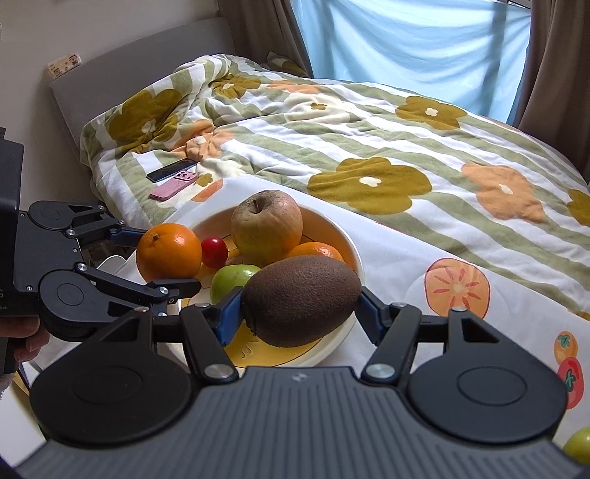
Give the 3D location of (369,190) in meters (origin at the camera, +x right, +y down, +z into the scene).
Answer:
(0.170, -0.087, 0.629)

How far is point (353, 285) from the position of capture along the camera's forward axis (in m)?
0.12

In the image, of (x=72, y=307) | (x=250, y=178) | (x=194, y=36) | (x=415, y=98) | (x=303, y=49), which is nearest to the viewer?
(x=72, y=307)

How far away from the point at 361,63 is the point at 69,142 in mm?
1496

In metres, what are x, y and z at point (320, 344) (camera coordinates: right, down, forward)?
(0.018, 0.091, 0.199)

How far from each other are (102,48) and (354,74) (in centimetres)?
132.7

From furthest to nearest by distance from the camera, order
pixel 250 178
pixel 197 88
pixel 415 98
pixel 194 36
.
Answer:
pixel 194 36, pixel 415 98, pixel 197 88, pixel 250 178

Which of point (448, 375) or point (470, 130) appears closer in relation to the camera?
point (448, 375)

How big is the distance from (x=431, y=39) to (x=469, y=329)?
4.889ft

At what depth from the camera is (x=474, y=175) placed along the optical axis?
653 mm

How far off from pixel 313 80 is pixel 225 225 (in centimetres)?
111.3

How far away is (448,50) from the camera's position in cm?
100.6

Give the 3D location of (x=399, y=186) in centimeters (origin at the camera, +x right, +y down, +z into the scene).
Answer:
(24.5, -9.7, 62.9)

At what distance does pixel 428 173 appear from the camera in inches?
26.06

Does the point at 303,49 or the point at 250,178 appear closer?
the point at 250,178

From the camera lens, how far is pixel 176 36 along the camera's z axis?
103.8 centimetres

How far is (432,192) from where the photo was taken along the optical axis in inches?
23.98

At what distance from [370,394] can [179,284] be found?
7.16 inches

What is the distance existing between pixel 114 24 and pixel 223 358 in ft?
4.75

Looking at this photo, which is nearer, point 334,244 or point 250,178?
point 334,244

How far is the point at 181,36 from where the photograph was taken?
3.473 feet

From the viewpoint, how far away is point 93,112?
82.1 centimetres

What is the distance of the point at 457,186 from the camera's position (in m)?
0.62
